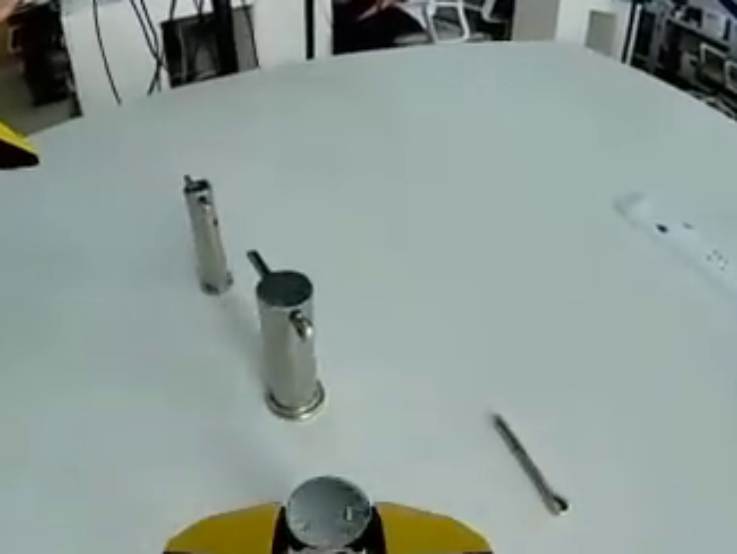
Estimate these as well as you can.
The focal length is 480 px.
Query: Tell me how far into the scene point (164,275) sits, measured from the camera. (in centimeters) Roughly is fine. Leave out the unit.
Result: 26
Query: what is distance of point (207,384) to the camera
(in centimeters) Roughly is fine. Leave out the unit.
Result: 20
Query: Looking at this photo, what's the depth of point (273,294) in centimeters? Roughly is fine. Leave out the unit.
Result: 16
